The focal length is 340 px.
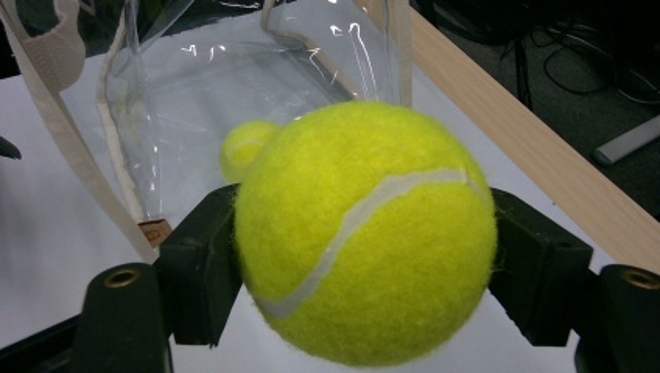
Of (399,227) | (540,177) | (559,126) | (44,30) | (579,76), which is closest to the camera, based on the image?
(399,227)

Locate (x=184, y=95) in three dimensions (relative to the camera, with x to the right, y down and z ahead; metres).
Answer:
(-0.158, -0.099, 0.368)

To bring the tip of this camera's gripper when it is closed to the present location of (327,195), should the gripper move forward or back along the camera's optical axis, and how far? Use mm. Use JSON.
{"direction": "back", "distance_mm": 47}

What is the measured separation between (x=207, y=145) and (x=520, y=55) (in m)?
1.54

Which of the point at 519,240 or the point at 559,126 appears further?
the point at 559,126

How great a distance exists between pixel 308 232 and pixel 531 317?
52 mm

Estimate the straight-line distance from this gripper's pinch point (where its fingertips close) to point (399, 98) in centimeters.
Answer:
19.8

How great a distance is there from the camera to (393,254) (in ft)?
0.21

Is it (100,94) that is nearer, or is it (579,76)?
(100,94)

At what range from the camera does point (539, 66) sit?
56.06 inches

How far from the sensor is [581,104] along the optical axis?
131.6cm

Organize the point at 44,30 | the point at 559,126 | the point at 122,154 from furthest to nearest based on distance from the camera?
the point at 559,126 > the point at 122,154 > the point at 44,30

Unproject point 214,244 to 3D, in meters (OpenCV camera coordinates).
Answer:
(-0.024, 0.012, 0.071)

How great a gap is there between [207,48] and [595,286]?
43.0 cm

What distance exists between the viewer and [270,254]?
0.07 meters

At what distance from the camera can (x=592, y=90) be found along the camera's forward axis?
4.459 ft

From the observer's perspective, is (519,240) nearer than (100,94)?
Yes

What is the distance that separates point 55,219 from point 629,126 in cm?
170.0

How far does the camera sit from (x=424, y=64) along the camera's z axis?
448 millimetres

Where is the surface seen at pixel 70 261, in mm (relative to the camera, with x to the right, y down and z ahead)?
(-208, 61, 270)

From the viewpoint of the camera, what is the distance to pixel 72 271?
0.27 m

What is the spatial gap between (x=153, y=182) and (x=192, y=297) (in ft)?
0.92

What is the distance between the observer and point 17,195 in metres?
0.30

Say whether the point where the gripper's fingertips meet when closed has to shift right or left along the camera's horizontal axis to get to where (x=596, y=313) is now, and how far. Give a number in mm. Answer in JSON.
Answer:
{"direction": "right", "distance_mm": 42}

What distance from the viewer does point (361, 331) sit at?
66 millimetres

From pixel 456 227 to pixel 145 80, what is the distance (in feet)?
1.33

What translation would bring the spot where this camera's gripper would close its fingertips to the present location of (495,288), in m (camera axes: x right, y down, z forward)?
(0.034, 0.020, -0.026)
